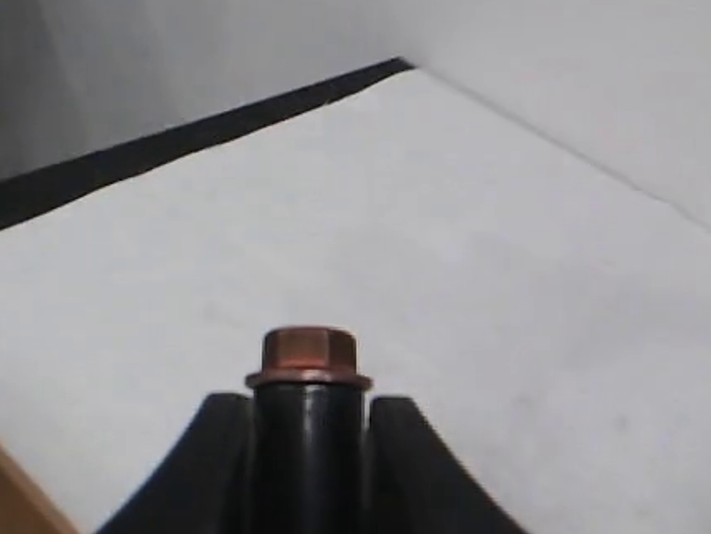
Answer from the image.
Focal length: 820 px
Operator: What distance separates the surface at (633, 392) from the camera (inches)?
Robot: 21.2 inches
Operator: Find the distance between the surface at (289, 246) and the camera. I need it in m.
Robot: 0.548 metres
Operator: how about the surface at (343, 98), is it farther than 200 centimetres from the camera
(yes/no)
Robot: No
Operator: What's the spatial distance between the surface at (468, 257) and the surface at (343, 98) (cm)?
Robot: 22.7 centimetres
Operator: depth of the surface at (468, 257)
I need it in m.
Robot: 0.601 metres
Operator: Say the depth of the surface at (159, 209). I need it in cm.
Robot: 53.7 centimetres
